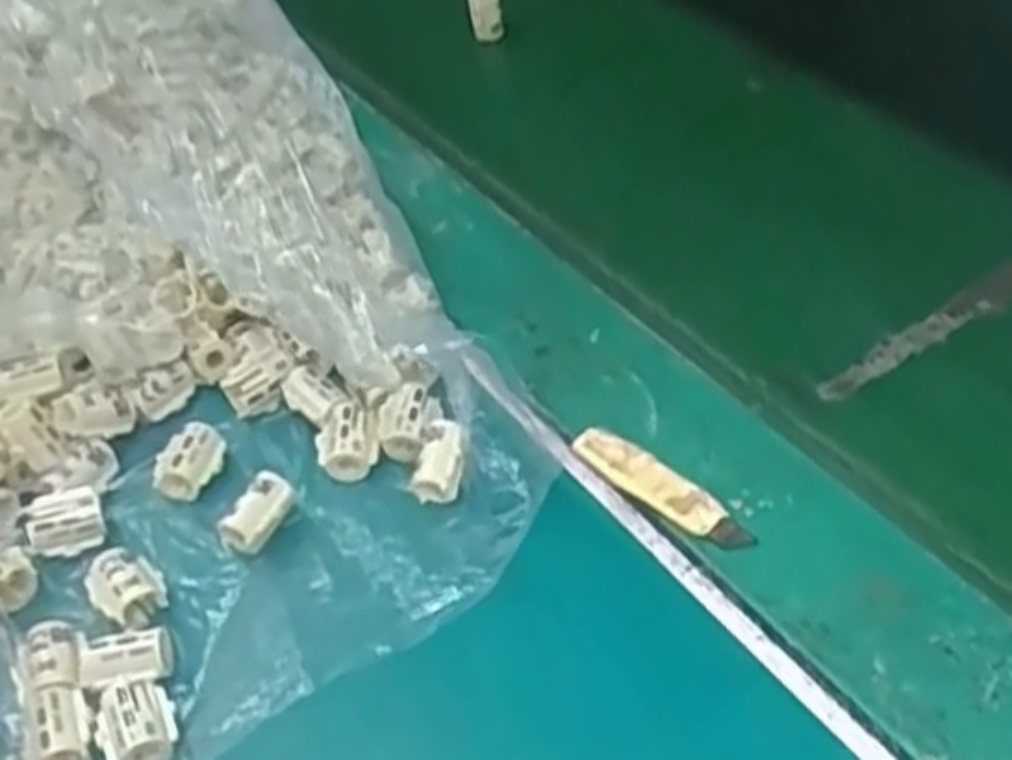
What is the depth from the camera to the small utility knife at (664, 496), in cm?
36.2
